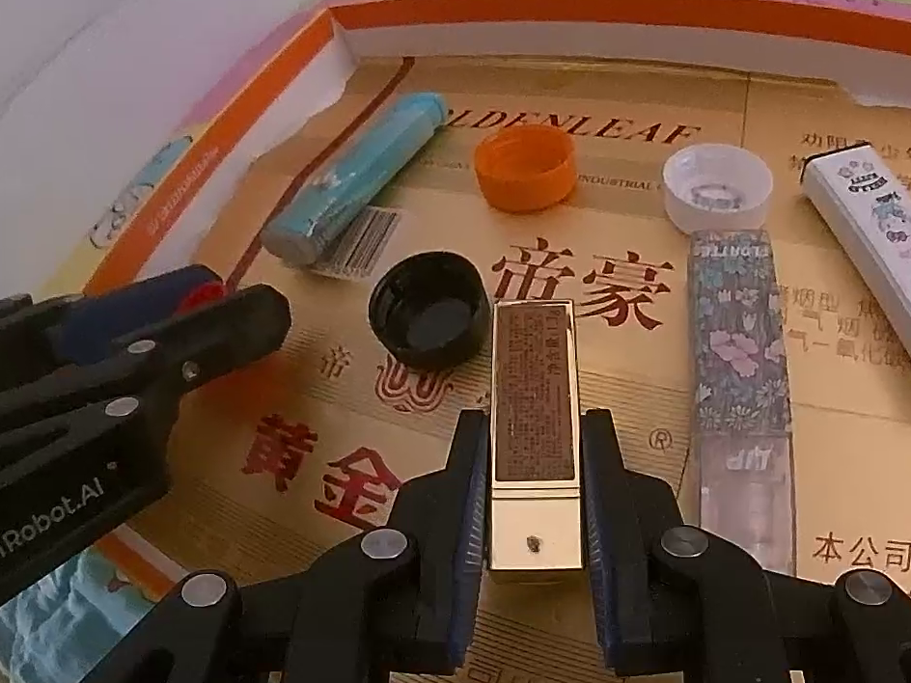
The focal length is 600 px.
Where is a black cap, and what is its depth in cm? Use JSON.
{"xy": [427, 320], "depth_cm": 15.4}
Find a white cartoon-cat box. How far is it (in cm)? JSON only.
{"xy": [908, 280], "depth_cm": 12.7}
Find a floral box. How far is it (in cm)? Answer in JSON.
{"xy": [744, 347], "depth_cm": 11.6}
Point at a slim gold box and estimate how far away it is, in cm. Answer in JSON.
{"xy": [532, 367], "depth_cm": 12.3}
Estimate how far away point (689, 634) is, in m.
0.068
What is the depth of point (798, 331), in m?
0.136
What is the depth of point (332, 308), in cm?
16.7
